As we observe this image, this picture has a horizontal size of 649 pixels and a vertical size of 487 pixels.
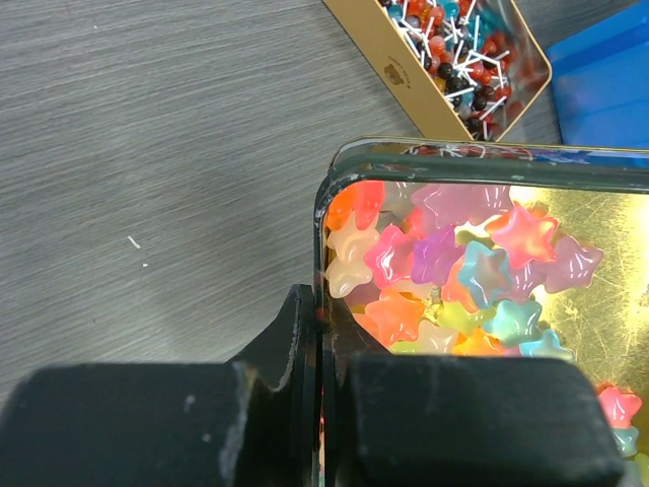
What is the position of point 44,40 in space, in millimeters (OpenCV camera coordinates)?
(-182, -133, 254)

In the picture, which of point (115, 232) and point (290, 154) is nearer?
point (115, 232)

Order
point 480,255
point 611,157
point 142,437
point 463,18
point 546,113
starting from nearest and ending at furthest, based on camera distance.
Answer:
point 142,437, point 611,157, point 480,255, point 463,18, point 546,113

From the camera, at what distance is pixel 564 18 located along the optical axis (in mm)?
420

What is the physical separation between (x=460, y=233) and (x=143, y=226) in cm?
22.3

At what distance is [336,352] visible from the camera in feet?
0.275

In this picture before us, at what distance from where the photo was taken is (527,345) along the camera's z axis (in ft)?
0.544

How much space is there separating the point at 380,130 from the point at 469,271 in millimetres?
221

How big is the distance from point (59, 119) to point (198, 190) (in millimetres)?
98

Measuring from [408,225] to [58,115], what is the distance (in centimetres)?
24.8

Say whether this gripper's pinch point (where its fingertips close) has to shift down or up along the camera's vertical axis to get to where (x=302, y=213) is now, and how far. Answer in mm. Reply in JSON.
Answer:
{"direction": "up", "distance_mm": 44}

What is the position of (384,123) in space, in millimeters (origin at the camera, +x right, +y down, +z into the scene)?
(52, -107, 347)

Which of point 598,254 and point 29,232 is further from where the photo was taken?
point 29,232

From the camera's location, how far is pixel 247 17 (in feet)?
0.987

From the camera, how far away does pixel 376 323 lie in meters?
0.154

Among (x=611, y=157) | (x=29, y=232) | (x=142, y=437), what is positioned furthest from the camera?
(x=29, y=232)

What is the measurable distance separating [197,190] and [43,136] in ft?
0.332

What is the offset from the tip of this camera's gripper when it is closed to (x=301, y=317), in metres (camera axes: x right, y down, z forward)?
(-0.003, 0.001, -0.041)

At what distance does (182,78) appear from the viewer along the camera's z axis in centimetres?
28.6

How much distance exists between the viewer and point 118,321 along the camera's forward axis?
0.277m

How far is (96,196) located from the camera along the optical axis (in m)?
0.269

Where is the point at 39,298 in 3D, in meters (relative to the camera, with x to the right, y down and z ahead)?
(-0.188, 0.035, 0.259)

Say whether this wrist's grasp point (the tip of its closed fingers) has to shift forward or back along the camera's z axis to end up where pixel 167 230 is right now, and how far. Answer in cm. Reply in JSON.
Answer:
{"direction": "forward", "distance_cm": 13.7}

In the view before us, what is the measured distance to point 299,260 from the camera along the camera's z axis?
1.066ft

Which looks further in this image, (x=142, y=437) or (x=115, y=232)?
(x=115, y=232)

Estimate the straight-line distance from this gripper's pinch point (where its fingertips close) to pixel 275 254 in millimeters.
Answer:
172

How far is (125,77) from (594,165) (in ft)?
0.927
